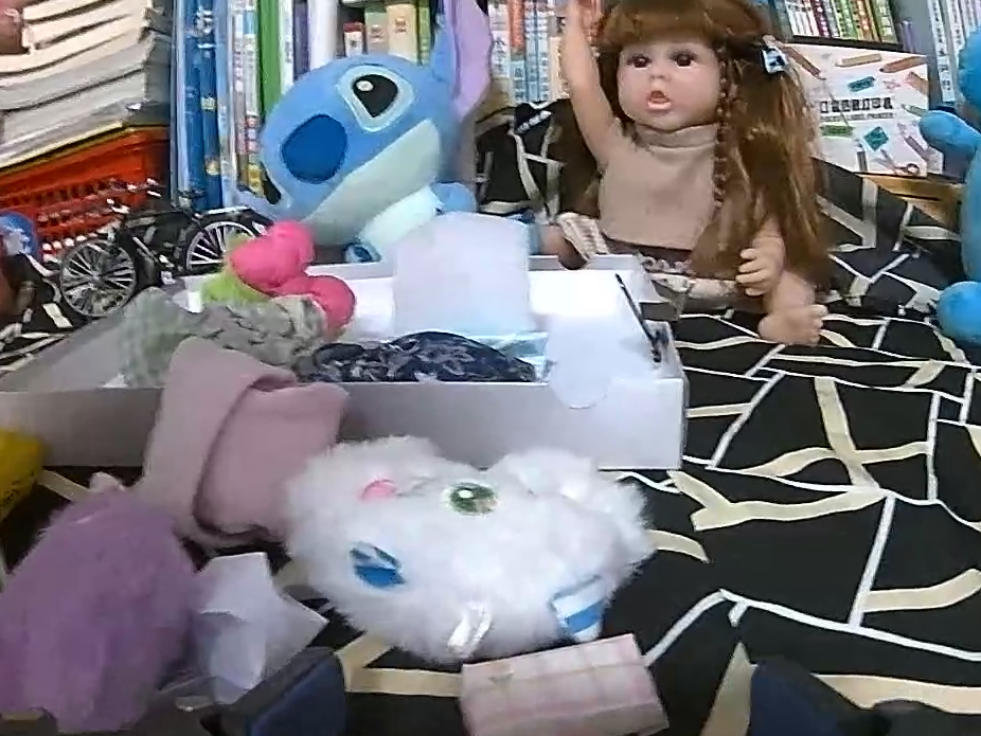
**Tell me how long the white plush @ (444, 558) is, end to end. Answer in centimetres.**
roughly 9.1 centimeters

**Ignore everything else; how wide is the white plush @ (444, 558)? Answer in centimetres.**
roughly 4.9 centimeters

